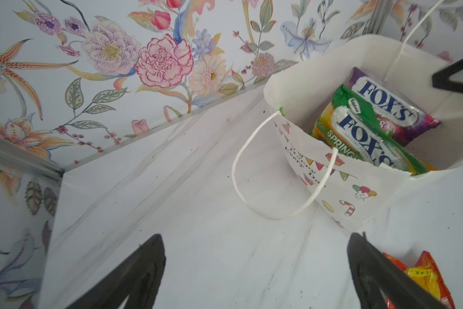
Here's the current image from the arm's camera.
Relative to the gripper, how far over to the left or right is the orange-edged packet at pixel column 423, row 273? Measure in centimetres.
right 26.6
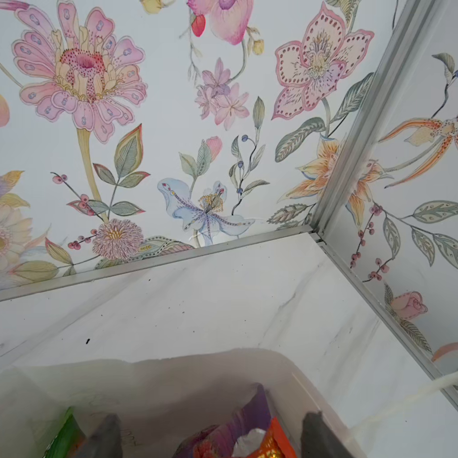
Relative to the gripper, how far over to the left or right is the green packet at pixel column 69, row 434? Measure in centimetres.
left 9.3
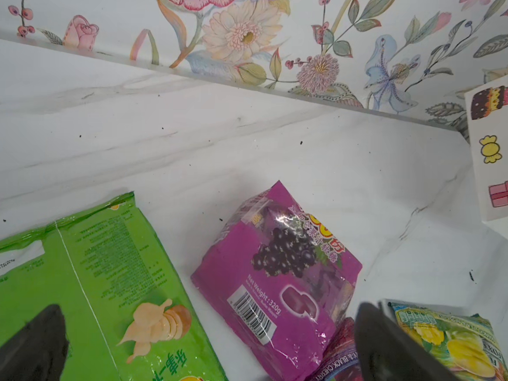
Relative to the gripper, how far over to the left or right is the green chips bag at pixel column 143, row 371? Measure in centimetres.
left 5.6
